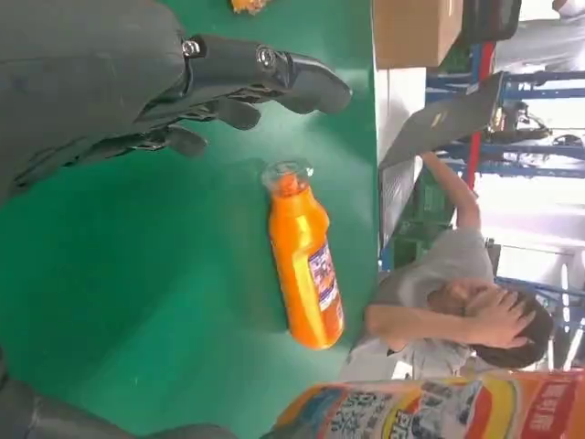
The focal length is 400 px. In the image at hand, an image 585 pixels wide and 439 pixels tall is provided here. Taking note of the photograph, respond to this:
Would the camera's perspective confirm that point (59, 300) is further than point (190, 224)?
No

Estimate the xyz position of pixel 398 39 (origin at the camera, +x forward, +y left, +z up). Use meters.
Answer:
(0.806, -0.208, 0.355)

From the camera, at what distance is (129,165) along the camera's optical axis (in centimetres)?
30.6

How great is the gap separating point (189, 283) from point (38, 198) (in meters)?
0.176

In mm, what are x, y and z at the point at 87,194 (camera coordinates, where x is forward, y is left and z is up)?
(274, 149, 18)

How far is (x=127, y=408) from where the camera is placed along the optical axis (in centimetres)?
32.2

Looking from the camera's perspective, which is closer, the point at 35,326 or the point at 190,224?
the point at 35,326

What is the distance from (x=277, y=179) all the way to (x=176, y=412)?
0.284m

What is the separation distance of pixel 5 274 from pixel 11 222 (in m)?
0.032

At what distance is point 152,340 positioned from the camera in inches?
13.51

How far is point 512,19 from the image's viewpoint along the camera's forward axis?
1.634 meters

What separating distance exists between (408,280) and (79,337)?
38.26 inches

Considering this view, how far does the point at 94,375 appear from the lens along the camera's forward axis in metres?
0.290

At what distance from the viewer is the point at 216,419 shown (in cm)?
44.2

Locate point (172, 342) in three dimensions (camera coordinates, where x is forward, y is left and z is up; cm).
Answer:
(36.8, 11.6, -11.8)

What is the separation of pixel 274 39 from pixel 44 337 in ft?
1.352

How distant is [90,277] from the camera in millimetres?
281

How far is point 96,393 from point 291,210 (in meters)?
0.291

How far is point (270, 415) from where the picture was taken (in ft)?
1.855

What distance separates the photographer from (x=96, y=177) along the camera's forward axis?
279 mm
